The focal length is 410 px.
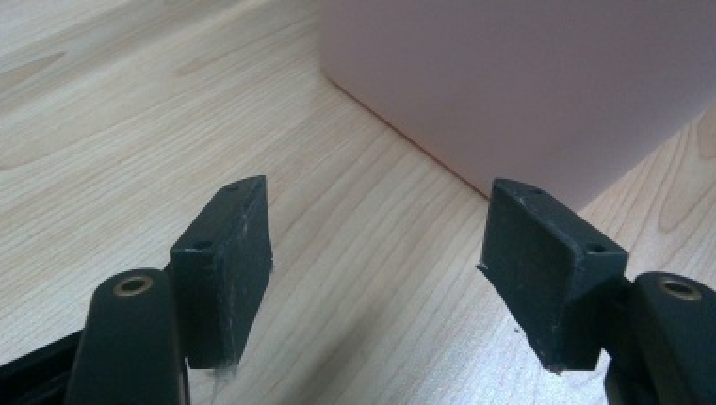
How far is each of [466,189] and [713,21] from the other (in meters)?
0.105

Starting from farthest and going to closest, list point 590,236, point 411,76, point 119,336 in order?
point 411,76, point 590,236, point 119,336

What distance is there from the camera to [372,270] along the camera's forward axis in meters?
0.165

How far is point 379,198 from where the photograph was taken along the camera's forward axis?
183 mm

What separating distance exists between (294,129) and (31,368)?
0.153 metres

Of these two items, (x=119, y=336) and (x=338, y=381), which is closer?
(x=119, y=336)

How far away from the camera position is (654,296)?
66 millimetres

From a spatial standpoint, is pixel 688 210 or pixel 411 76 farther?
pixel 688 210

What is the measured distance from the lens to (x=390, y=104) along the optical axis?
7.61 inches

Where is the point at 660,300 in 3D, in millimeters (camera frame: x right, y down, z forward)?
(47, 15, 65)

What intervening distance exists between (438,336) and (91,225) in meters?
0.144

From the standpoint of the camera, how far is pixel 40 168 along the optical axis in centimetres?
17.2

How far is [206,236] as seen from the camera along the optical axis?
0.246 feet

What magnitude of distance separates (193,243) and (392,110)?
0.141m

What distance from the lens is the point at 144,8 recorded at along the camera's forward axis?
0.770 ft

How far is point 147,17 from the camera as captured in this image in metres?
0.231

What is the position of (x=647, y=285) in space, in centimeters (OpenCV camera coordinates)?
(4.7, 1.4, 6.9)

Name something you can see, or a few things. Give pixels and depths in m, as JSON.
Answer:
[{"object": "pink wall", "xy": [524, 63], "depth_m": 0.136}]
